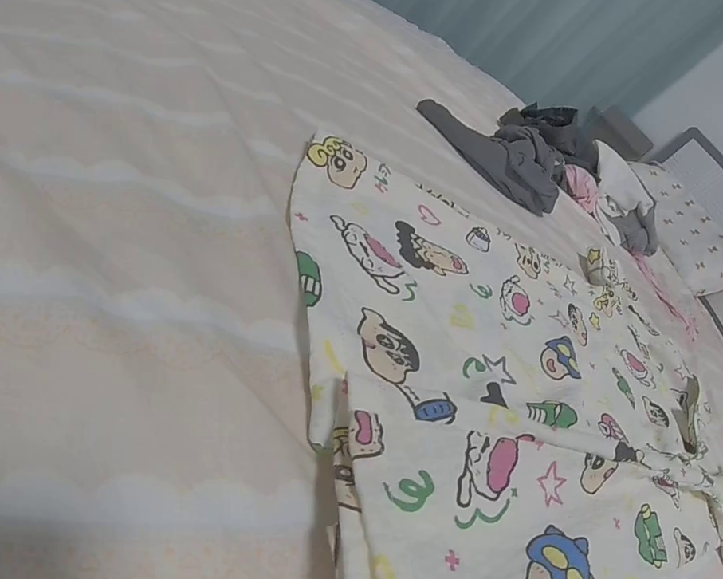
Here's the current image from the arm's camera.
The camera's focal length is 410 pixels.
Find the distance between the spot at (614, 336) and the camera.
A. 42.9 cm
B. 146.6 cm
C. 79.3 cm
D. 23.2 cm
A
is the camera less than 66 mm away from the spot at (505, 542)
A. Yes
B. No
B
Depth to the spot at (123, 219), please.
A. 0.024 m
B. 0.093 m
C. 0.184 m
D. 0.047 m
C
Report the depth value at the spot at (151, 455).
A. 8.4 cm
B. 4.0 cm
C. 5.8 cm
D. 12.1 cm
D
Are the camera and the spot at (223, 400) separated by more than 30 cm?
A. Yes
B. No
B
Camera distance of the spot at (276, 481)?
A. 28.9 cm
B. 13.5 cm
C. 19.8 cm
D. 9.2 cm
B
